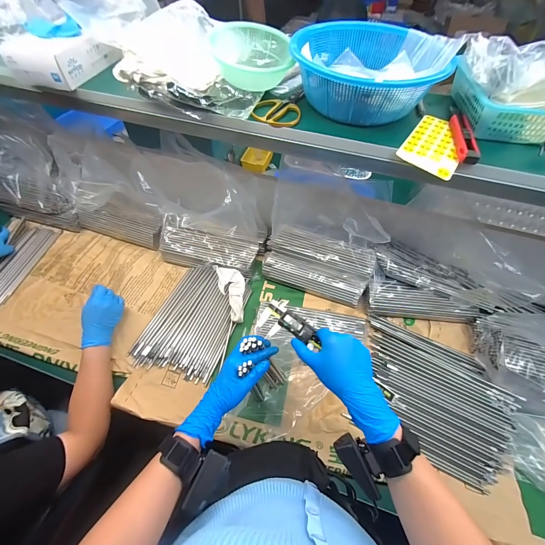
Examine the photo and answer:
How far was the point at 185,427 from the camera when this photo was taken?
0.39m

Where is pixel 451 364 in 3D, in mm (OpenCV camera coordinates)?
(426, 218, 655)

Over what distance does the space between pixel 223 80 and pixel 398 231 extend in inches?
21.55

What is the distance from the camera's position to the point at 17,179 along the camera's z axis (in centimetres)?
88.0

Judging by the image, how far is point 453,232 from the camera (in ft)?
2.14

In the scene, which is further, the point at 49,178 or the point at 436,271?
the point at 49,178

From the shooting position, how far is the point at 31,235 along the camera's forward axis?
90.4 cm

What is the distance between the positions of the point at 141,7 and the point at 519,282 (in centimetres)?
96.2

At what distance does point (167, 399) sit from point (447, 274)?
2.550 ft

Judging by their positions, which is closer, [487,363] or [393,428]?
[393,428]

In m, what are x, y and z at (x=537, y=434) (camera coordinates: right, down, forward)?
(0.570, 0.348, 0.594)

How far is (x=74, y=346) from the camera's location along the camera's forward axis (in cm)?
72.0

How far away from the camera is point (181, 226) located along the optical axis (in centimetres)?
83.1

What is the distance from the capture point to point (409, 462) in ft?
1.02

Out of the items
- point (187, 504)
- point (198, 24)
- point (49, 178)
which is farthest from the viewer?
point (49, 178)

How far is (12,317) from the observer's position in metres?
0.75

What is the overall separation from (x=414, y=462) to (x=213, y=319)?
525mm

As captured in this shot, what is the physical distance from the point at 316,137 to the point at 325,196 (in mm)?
203

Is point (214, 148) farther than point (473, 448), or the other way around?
point (214, 148)

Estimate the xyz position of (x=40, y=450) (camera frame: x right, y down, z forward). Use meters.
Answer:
(-0.454, 0.347, 0.539)

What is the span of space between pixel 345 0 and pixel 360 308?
96.5cm

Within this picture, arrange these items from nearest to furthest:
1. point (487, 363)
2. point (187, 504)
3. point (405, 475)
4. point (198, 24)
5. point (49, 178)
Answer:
1. point (405, 475)
2. point (187, 504)
3. point (198, 24)
4. point (487, 363)
5. point (49, 178)

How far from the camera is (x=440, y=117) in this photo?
0.54 metres
